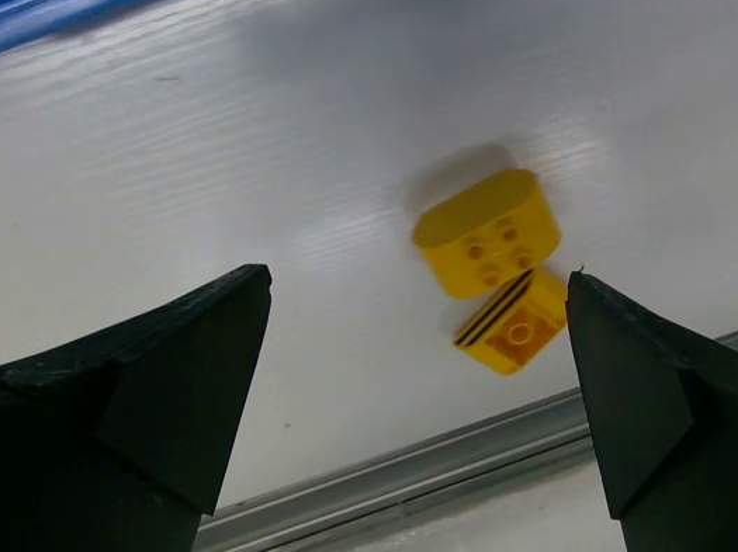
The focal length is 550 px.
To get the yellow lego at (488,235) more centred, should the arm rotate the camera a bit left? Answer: no
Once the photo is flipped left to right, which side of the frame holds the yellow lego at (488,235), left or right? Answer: left
